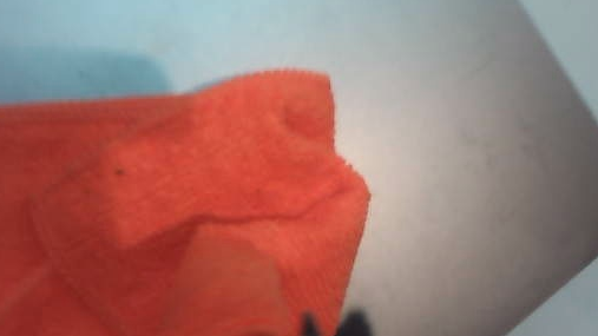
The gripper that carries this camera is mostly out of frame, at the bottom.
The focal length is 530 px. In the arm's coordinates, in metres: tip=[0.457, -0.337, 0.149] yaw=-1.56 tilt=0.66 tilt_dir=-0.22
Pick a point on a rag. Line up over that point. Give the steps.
Rag: pixel (162, 212)
Going straight down, the gripper lands at: (268, 289)
Gap right in the picture: about -0.028 m
Gap up in the picture: about 0.018 m
Picture right, in the arm's axes = (cos(yaw), sin(yaw)) = (cos(-1.56), sin(-1.56)) = (0.011, -1.000)
Picture up, in the arm's axes = (-sin(yaw), cos(yaw)) = (1.000, 0.011)
Move = gap right * picture right + gap up * picture up = -0.028 * (0.011, -1.000) + 0.018 * (1.000, 0.011) = (0.018, 0.028) m
Goal = tip + move = (0.457, -0.337) + (0.018, 0.028) = (0.475, -0.309) m
Length of the move = sqrt(0.018^2 + 0.028^2) = 0.033 m
Lined up before moving (within 0.02 m)? 0.033 >= 0.02, so no
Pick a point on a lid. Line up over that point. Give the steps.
Lid: pixel (479, 131)
Going straight down, the gripper lands at: (268, 289)
Gap right in the picture: about 0.078 m
Gap up in the picture: about 0.049 m
Picture right, in the arm's axes = (cos(yaw), sin(yaw)) = (cos(-1.56), sin(-1.56)) = (0.011, -1.000)
Picture up, in the arm's axes = (-sin(yaw), cos(yaw)) = (1.000, 0.011)
Move = gap right * picture right + gap up * picture up = 0.078 * (0.011, -1.000) + 0.049 * (1.000, 0.011) = (0.050, -0.077) m
Goal = tip + move = (0.457, -0.337) + (0.050, -0.077) = (0.507, -0.414) m
Length of the move = sqrt(0.050^2 + (-0.077)^2) = 0.092 m
Lined up before moving (within 0.02 m)? 0.092 >= 0.02, so no
